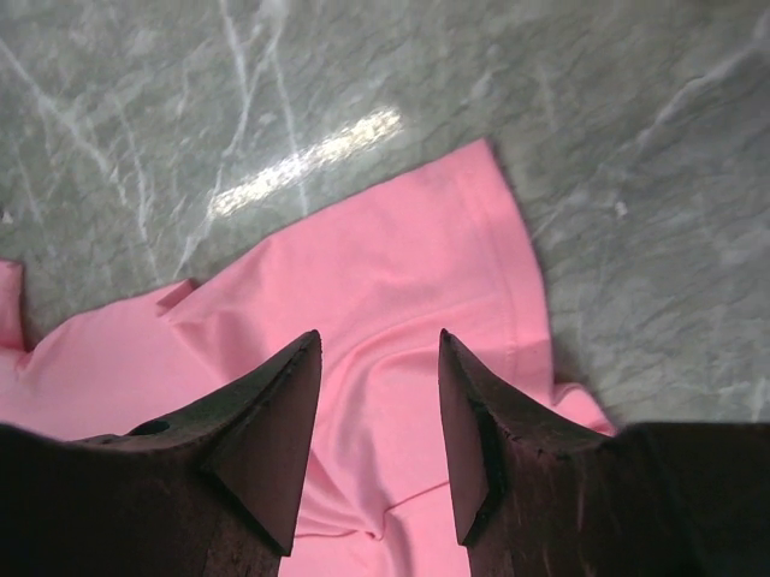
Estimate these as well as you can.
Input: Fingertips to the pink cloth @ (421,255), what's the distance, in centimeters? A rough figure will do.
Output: Approximately 10 cm.
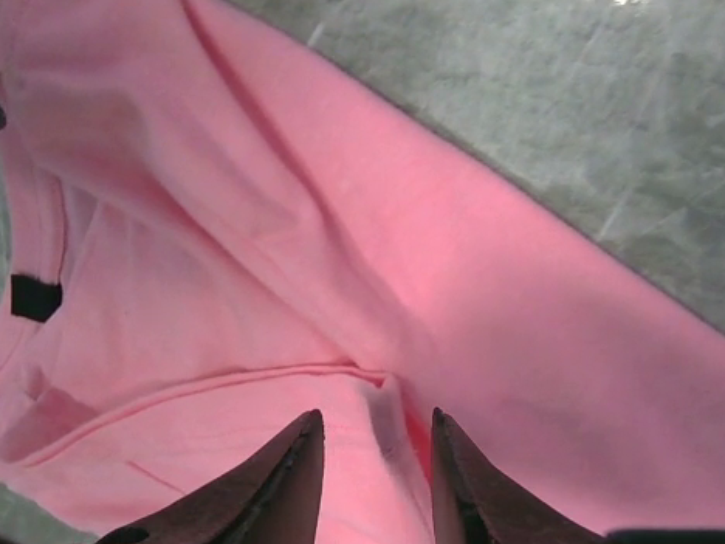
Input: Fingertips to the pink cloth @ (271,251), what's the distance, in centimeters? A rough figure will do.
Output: Approximately 5 cm.
